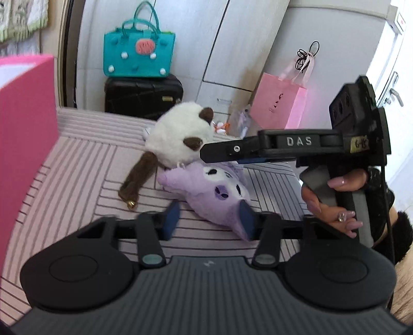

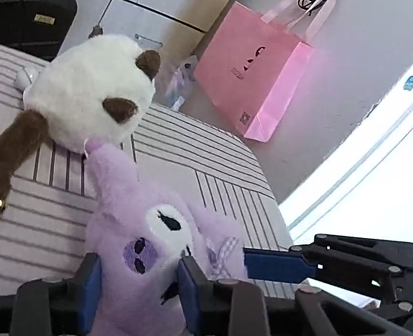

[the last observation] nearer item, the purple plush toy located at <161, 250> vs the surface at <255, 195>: The purple plush toy located at <161, 250>
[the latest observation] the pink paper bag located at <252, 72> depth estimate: 892 millimeters
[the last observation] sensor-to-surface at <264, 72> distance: 852 millimeters
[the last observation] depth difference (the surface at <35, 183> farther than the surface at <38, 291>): 103 millimeters
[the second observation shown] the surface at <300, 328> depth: 88 millimeters
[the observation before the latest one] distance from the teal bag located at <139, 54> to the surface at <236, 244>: 765 millimeters
